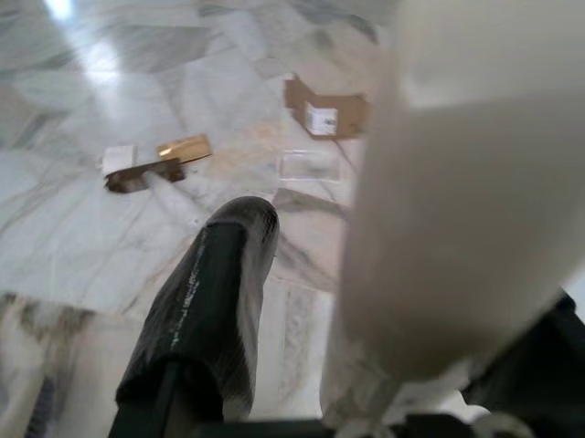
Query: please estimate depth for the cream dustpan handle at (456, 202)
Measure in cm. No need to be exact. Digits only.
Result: 6
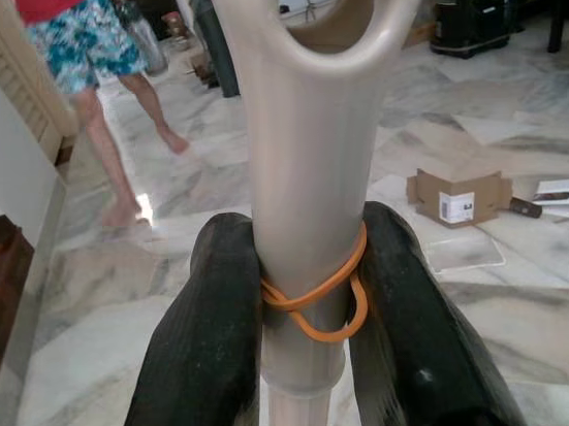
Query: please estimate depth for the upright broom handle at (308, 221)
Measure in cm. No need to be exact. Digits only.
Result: 7
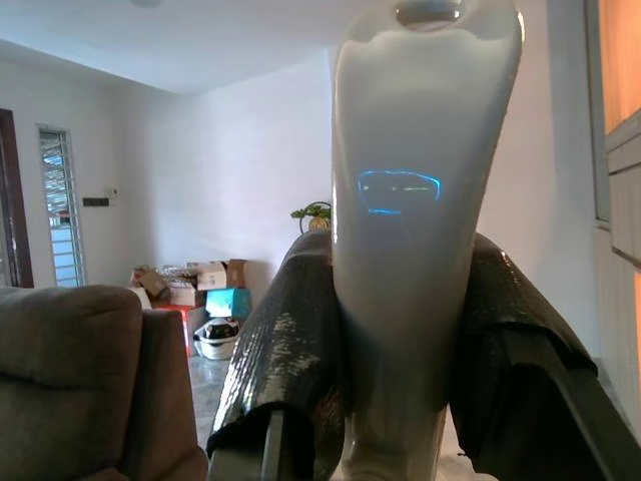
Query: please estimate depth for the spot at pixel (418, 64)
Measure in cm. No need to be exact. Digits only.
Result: 6
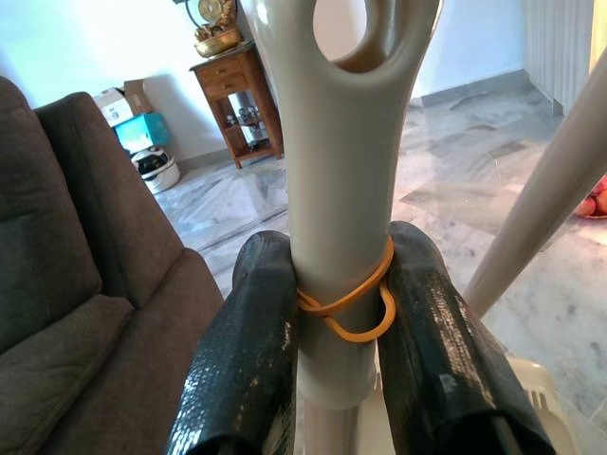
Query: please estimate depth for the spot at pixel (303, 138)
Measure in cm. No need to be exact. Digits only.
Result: 6
